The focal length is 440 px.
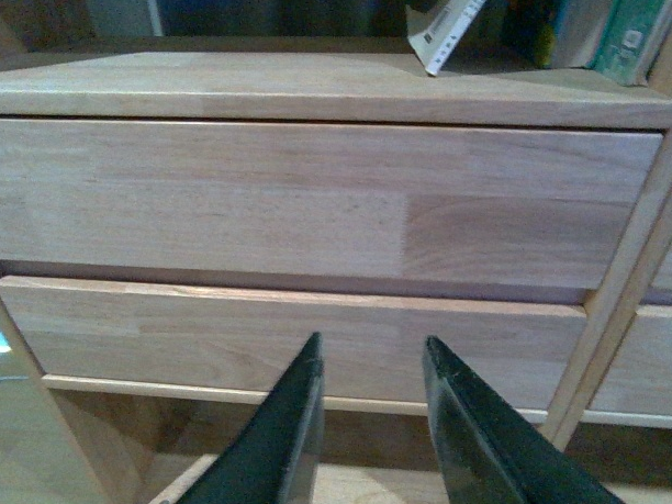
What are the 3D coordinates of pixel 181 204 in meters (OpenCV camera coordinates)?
(-0.125, -0.038, 0.354)

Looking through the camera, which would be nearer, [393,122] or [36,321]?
[393,122]

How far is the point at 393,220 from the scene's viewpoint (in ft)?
1.13

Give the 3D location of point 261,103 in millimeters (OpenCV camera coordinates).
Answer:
(-52, -104, 308)

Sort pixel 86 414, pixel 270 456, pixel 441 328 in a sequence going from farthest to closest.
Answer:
pixel 86 414
pixel 441 328
pixel 270 456

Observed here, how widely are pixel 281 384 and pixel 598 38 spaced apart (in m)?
0.41

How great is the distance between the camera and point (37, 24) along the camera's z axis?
1.565 ft

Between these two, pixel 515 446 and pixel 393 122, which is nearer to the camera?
pixel 515 446

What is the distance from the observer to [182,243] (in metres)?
0.38

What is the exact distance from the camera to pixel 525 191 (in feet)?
1.06

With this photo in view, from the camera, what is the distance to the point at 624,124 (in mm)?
295

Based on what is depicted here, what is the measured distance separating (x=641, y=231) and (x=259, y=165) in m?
0.30

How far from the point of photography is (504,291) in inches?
15.23

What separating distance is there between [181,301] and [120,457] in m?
0.45

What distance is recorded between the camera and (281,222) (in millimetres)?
356

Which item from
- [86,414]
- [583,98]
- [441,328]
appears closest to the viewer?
[583,98]

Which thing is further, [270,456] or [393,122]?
[393,122]

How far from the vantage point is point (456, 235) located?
0.35 m

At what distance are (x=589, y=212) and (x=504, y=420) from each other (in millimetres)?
310

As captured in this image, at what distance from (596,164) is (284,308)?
27.5cm

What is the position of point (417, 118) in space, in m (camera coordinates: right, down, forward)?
(0.056, -0.092, 0.304)

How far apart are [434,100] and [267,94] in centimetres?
11.5

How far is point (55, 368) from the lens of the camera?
0.49 metres
